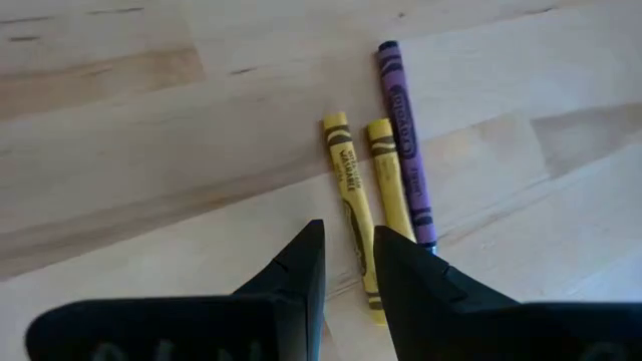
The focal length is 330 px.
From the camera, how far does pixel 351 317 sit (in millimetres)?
121

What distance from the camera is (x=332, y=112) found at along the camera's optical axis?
12.8 centimetres

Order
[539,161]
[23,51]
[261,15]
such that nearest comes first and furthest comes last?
[23,51] < [261,15] < [539,161]

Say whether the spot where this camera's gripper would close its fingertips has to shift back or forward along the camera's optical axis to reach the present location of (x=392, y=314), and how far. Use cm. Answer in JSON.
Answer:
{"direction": "back", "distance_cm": 2.2}

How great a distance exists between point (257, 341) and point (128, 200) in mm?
86

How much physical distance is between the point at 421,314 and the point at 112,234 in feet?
0.30

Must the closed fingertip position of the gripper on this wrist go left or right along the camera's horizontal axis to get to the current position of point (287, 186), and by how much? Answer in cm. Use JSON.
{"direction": "left", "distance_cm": 2.5}

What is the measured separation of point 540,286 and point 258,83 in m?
0.15

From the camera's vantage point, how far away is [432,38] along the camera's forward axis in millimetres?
148

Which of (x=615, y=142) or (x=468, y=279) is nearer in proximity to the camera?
(x=468, y=279)

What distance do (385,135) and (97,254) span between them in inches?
4.15

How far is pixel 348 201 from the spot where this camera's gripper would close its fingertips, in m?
0.02

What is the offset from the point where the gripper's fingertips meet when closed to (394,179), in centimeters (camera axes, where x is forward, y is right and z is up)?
(1.8, 1.6, 1.8)

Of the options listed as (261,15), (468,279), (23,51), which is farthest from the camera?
(261,15)

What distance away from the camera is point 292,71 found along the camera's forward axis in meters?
0.12

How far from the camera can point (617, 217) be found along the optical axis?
174mm

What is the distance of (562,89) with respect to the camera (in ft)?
0.56

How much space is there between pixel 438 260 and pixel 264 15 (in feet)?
0.35

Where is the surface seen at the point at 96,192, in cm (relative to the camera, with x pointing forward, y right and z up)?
(10.0, -7.1, -0.4)

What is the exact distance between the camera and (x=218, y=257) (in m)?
0.11

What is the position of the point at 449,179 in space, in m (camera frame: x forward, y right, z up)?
(0.142, 0.053, 0.000)

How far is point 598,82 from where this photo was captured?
182mm

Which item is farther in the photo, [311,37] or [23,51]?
[311,37]

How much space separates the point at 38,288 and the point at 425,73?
15.8 cm

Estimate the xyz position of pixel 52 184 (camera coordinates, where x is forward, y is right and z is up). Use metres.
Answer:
(0.097, -0.082, -0.001)

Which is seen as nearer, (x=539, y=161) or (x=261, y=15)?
(x=261, y=15)

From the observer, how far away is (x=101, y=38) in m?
0.10
